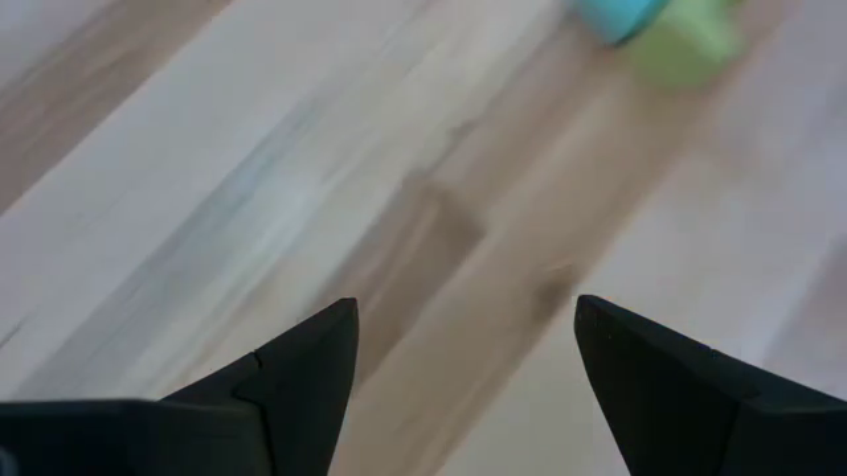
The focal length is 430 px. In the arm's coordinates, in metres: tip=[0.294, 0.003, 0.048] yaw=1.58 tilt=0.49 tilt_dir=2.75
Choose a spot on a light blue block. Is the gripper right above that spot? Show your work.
Light blue block: at (616, 19)
Going straight down, the gripper lands at: (424, 307)
Gap right in the picture ≈ 0.076 m
Gap up in the picture ≈ 0.116 m
Picture right, in the arm's axes = (cos(yaw), sin(yaw)) = (cos(1.58), sin(1.58)) = (-0.009, 1.000)
Picture up, in the arm's axes = (-sin(yaw), cos(yaw)) = (-1.000, -0.009)
Move = gap right × picture right + gap up × picture up = 0.076 × (-0.009, 1.000) + 0.116 × (-1.000, -0.009) = (-0.117, 0.075) m
Goal = tip + move = (0.294, 0.003) + (-0.117, 0.075) = (0.177, 0.078) m
Distance to move = √((-0.117)² + 0.075²) = 0.139 m
Lined up (within 0.02 m)? 0.139 ≥ 0.02, so no
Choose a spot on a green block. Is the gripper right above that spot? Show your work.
Green block: at (686, 46)
Going straight down, the gripper lands at: (424, 307)
Gap right in the picture ≈ 0.096 m
Gap up in the picture ≈ 0.098 m
Picture right, in the arm's axes = (cos(yaw), sin(yaw)) = (cos(1.58), sin(1.58)) = (-0.009, 1.000)
Picture up, in the arm's axes = (-sin(yaw), cos(yaw)) = (-1.000, -0.009)
Move = gap right × picture right + gap up × picture up = 0.096 × (-0.009, 1.000) + 0.098 × (-1.000, -0.009) = (-0.099, 0.095) m
Goal = tip + move = (0.294, 0.003) + (-0.099, 0.095) = (0.195, 0.098) m
Distance to move = √((-0.099)² + 0.095²) = 0.137 m
Lined up (within 0.02 m)? 0.137 ≥ 0.02, so no
